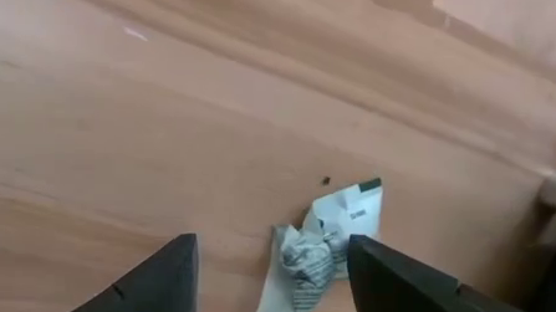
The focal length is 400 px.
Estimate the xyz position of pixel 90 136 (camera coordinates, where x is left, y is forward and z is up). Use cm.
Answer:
(4.3, 8.9, 0.5)

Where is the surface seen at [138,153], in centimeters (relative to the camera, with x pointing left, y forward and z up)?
(3.3, 9.3, 0.1)

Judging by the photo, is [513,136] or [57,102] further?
[513,136]

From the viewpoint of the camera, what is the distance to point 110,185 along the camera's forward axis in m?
0.092

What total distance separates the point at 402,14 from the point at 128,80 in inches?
2.69

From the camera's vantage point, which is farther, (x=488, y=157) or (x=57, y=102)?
(x=488, y=157)

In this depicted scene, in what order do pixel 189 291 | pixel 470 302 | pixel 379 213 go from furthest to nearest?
pixel 379 213
pixel 189 291
pixel 470 302

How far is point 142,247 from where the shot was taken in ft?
0.323

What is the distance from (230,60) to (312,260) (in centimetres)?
5.6

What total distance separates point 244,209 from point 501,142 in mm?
78

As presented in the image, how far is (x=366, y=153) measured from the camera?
11.2cm

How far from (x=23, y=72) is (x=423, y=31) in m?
0.096

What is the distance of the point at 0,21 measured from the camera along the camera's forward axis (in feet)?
0.258

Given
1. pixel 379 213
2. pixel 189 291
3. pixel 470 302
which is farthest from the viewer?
pixel 379 213

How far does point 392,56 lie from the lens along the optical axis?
0.352ft

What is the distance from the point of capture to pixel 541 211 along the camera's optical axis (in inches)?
5.31

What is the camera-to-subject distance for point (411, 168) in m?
0.117

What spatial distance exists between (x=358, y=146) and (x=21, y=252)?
0.089 metres

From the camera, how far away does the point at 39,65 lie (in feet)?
0.271

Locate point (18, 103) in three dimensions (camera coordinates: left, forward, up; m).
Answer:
(0.056, 0.083, 0.011)

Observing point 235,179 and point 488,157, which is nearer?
point 235,179

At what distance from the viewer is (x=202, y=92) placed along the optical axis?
0.310 ft

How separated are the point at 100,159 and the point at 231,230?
37 millimetres
